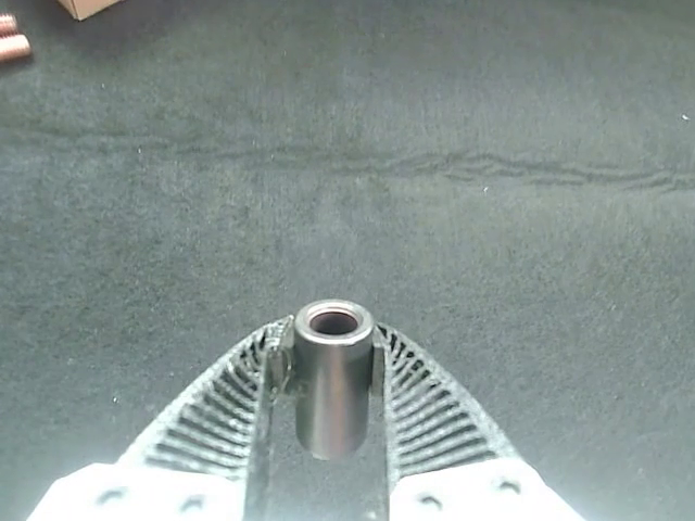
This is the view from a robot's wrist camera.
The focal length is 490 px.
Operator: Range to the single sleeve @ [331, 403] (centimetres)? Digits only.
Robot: 12.4
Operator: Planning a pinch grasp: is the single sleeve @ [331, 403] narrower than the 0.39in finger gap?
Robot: no
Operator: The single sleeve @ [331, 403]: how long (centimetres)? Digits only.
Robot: 4.4
